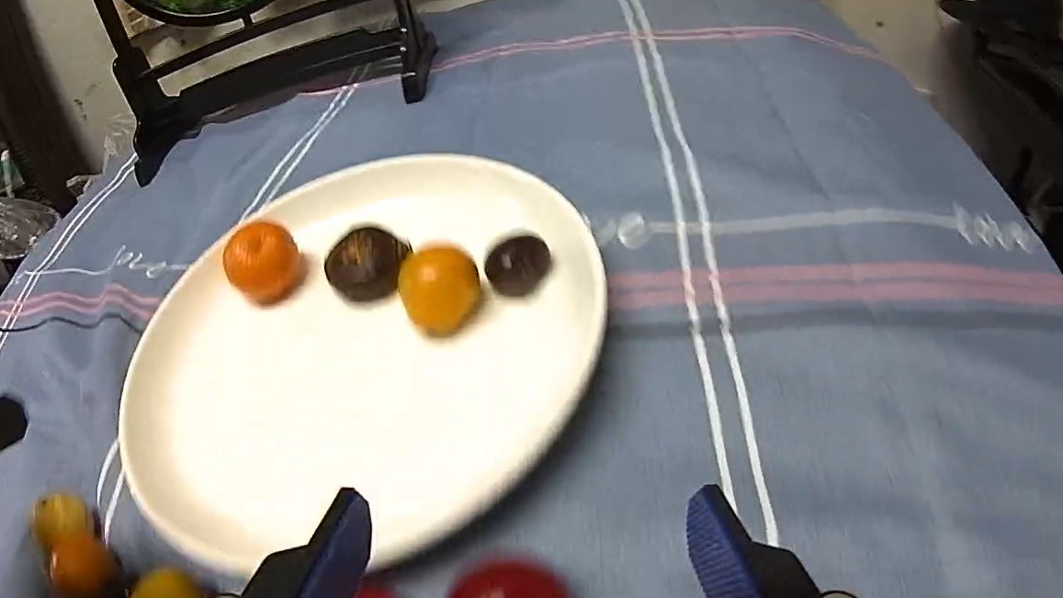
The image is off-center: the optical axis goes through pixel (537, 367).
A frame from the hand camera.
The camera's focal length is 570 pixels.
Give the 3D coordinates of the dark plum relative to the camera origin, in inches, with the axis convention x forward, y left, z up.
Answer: (10.4, 0.3, 1.7)
